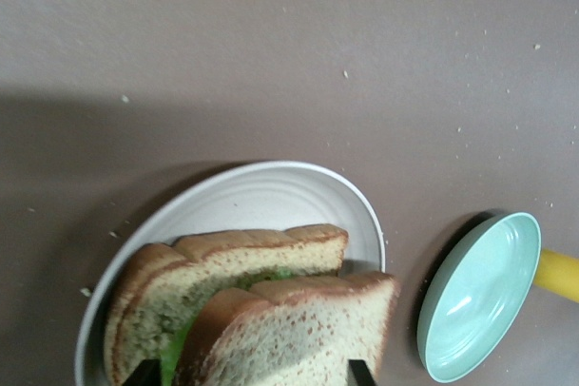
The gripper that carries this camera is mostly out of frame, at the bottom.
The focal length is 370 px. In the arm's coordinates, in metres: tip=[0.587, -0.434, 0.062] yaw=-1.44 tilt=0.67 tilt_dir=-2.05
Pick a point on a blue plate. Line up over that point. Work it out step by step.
Blue plate: at (480, 285)
Where the gripper would land: (247, 361)
Offset right in the image ≈ 0.327 m
Offset up in the image ≈ -0.114 m, after correcting for the viewing angle (in raw pixels, the point is above the landing spot)
Image right, in the arm's axes = (cos(yaw), sin(yaw)) = (cos(-1.44), sin(-1.44)) = (0.130, -0.991)
Image up, in the arm's axes = (-sin(yaw), cos(yaw)) = (0.991, 0.130)
Move = offset right × image right + offset up × image up = 0.327 × (0.130, -0.991) + (-0.114) × (0.991, 0.130) = (-0.070, -0.339) m
New position = tip + move = (0.587, -0.434) + (-0.070, -0.339) = (0.517, -0.773) m
Length of the move = √((-0.070)² + (-0.339)²) = 0.346 m
Already lined up (within 0.02 m)? 0.346 ≥ 0.02, so no
